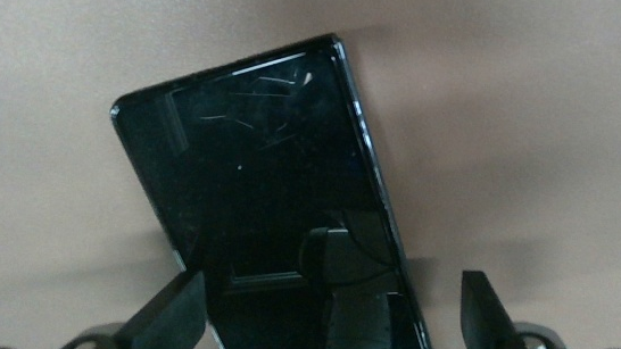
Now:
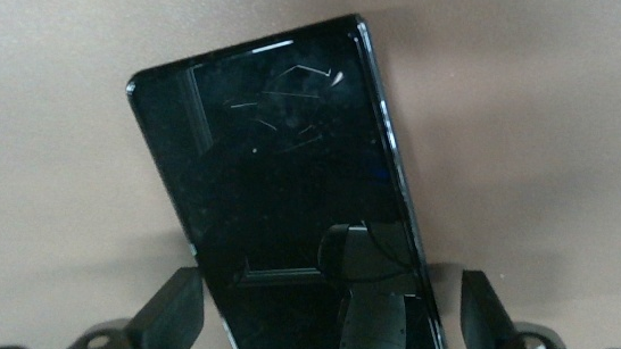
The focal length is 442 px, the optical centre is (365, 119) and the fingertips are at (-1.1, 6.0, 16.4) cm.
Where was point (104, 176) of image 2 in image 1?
[84, 185]
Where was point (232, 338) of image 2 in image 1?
[222, 347]
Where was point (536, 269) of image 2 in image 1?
[512, 255]
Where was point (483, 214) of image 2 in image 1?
[458, 204]
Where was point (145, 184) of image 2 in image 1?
[124, 190]
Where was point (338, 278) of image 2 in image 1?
[321, 281]
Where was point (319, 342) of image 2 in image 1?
[305, 343]
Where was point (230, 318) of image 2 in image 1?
[219, 327]
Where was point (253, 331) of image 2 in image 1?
[242, 338]
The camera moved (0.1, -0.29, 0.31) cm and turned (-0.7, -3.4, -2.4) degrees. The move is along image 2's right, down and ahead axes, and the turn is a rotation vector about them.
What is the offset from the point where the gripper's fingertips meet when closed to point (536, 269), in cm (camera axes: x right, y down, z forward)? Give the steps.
Same point in image 1: (512, 255)
Lens distortion: small, but the point shifts too little to triangulate reliably
Depth ~ 15.0 cm
Right of the camera = (x - centre x) * depth / focal length = (536 - 365) * 15.0 / 442 = 5.8 cm
Down from the camera = (y - centre y) * depth / focal length = (269 - 119) * 15.0 / 442 = 5.1 cm
Offset = (right, down, depth) - fingertips = (5.8, 5.1, 15.0) - (-1.1, 6.0, 16.4) = (6.9, -0.9, -1.4) cm
If I closed now, would that point be between the fingertips? no
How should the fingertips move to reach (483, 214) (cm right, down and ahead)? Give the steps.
Same point in image 1: (458, 204)
Lens distortion: small
Without the rotation = (458, 204) rotated by (0.7, 3.4, 2.4) degrees = (482, 204)
Disparity in y = 204 - 214 = -10 px
Pixels from centre = 204 - 119 = 85 px
Depth = (focal length * move down - pixels from centre * move ahead) / disparity = (442 * (-0.29) - 85 * 0.31) / (-10) = (-128.18 - 26.35) / (-10) = -154.53 / (-10) = 15.5 cm
Right of the camera = (x - centre x) * depth / focal length = (483 - 365) * 15.5 / 442 = 4.1 cm
Down from the camera = (y - centre y) * depth / focal length = (214 - 119) * 15.5 / 442 = 3.3 cm
Offset = (right, down, depth) - fingertips = (4.1, 3.3, 15.5) - (-1.1, 6.0, 16.4) = (5.2, -2.7, -0.9) cm
If I closed now, would that point be between the fingertips? no
